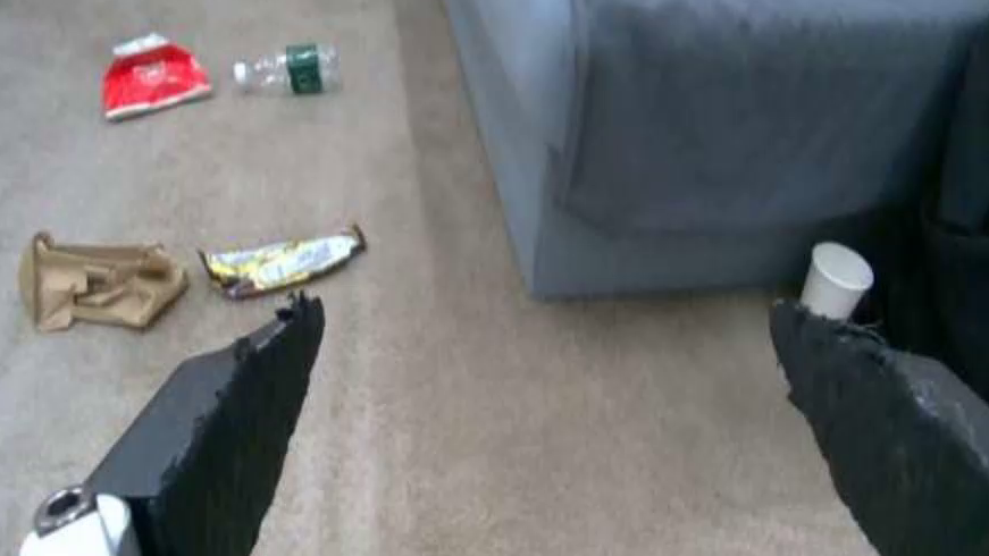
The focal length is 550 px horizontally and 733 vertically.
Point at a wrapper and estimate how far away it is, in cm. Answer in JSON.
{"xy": [282, 261], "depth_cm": 71.6}
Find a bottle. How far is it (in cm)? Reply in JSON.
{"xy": [290, 69], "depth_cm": 99.3}
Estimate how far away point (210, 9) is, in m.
1.232
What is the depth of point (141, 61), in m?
0.934
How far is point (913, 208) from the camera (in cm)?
69.6
